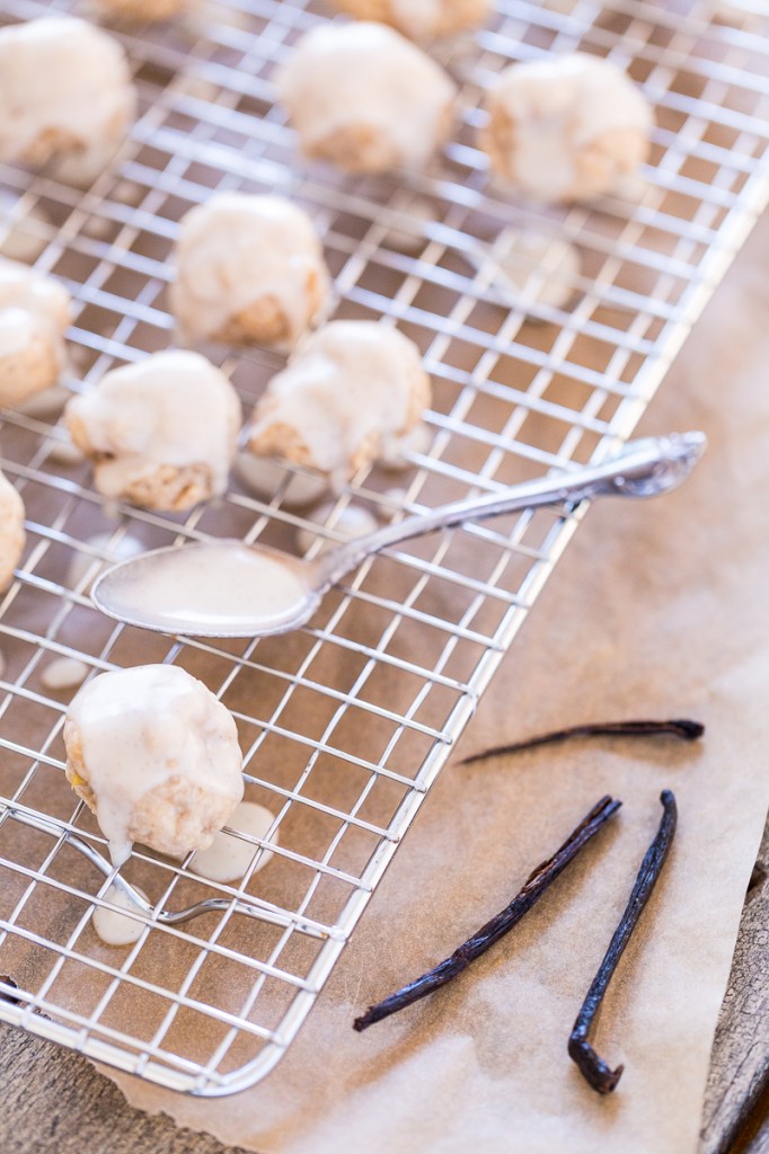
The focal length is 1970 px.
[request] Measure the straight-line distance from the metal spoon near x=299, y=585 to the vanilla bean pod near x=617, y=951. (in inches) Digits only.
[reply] 4.3
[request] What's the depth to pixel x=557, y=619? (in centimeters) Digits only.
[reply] 48.7
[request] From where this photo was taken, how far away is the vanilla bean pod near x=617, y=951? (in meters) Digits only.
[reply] 0.429
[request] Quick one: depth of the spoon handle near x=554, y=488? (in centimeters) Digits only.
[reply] 46.7
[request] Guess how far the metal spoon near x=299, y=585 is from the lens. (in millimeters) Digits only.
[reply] 458
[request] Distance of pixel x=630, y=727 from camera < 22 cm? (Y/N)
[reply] N
